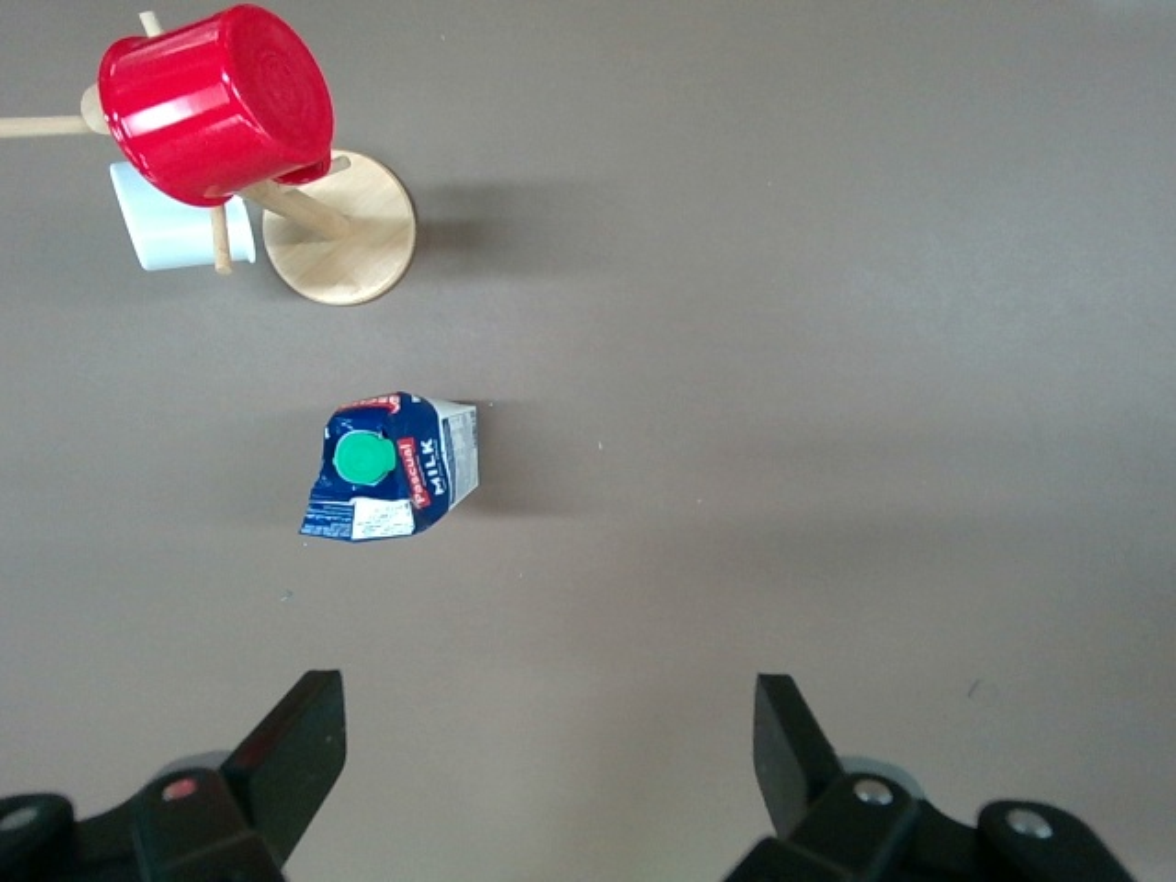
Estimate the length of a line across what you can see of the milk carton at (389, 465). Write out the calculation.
Real size ~ 9.0 cm
Opposite edges: (389, 395), (389, 537)
Size in pixels = 537 - 395 = 142 px
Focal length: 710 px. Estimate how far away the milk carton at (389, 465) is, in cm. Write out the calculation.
Distance = focal length * real size / size in pixels = 710 * 9.0 / 142 = 45.0 cm
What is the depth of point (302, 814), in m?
0.130
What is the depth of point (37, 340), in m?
0.608
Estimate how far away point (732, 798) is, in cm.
65.8
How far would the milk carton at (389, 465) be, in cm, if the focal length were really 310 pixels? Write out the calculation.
Distance = focal length * real size / size in pixels = 310 * 9.0 / 142 = 19.6 cm
